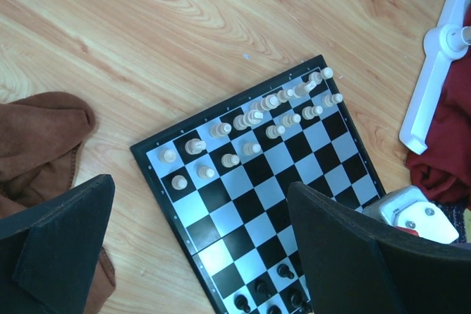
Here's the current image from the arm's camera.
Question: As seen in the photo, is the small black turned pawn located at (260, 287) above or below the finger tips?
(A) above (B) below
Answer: B

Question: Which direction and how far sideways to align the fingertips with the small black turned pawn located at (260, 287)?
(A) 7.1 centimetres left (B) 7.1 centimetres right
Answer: B

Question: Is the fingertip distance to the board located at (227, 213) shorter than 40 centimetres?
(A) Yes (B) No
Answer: A

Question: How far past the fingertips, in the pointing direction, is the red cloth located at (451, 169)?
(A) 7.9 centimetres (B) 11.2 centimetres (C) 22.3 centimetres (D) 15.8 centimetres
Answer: D

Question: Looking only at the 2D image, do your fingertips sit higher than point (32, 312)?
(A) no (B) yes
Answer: B

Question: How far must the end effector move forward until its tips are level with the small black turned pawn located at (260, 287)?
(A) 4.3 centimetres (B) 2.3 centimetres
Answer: B

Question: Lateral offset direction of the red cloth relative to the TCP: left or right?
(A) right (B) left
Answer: A

